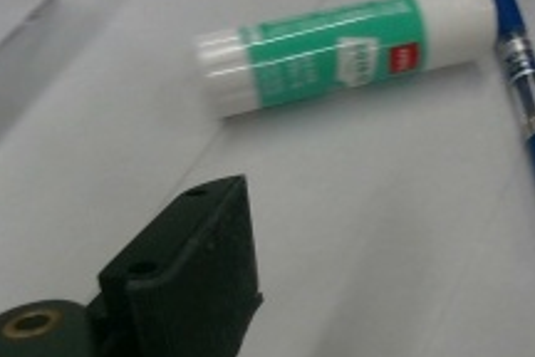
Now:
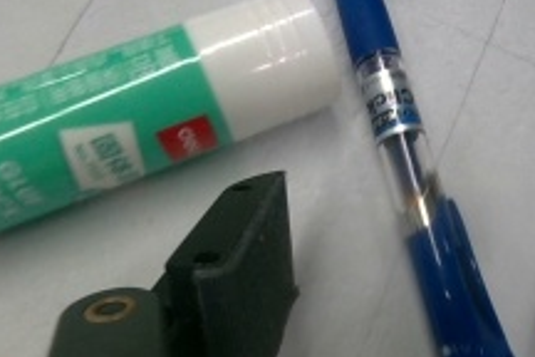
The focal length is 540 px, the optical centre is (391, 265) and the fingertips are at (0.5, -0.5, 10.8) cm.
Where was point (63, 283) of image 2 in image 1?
[305, 147]
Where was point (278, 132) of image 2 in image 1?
[447, 72]
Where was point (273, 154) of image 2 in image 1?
[443, 88]
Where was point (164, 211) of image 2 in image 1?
[371, 114]
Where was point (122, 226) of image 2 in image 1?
[344, 119]
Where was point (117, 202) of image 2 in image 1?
[341, 104]
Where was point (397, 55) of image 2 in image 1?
[525, 32]
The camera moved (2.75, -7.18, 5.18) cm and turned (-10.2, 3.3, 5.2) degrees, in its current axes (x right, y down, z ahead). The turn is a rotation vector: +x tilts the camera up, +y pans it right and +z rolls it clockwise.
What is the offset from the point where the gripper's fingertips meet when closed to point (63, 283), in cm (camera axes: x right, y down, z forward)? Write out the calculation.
In image 1: (305, 147)
Lens distortion: small
Without the rotation = (305, 147) rotated by (10.2, -3.3, -5.2) degrees = (251, 50)
Shift in y = 50 − 283 = -233 px
Pixels from centre = 50 − 265 = -215 px
Depth = (focal length × move down − pixels from centre × move ahead) / shift = (540 × (-7.18) − (-215) × 5.18) / (-233) = (-3877.2 − (-1113.7)) / (-233) = -2763.5 / (-233) = 11.9 cm
Right of the camera = (x − centre x) × depth / focal length = (63 − 391) × 11.9 / 540 = -7.2 cm
Down from the camera = (y − centre y) × depth / focal length = (283 − 265) × 11.9 / 540 = 0.4 cm
From the fingertips = (right, down, depth) − fingertips = (-7.2, 0.4, 11.9) − (0.5, -0.5, 10.8) = (-7.7, 0.9, 1.1) cm
Between the fingers? no
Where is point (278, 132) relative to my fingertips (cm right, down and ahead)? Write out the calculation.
In image 1: (447, 72)
Lens distortion: small
Without the rotation = (447, 72) rotated by (10.2, -3.3, -5.2) degrees = (395, -47)
Shift in y = -47 − 132 = -179 px
Pixels from centre = -47 − 265 = -312 px
Depth = (focal length × move down − pixels from centre × move ahead) / shift = (540 × (-7.18) − (-312) × 5.18) / (-179) = (-3877.2 − (-1616.16)) / (-179) = -2261.04 / (-179) = 12.6 cm
Right of the camera = (x − centre x) × depth / focal length = (278 − 391) × 12.6 / 540 = -2.6 cm
Down from the camera = (y − centre y) × depth / focal length = (132 − 265) × 12.6 / 540 = -3.1 cm
From the fingertips = (right, down, depth) − fingertips = (-2.6, -3.1, 12.6) − (0.5, -0.5, 10.8) = (-3.1, -2.6, 1.8) cm
Between the fingers? no
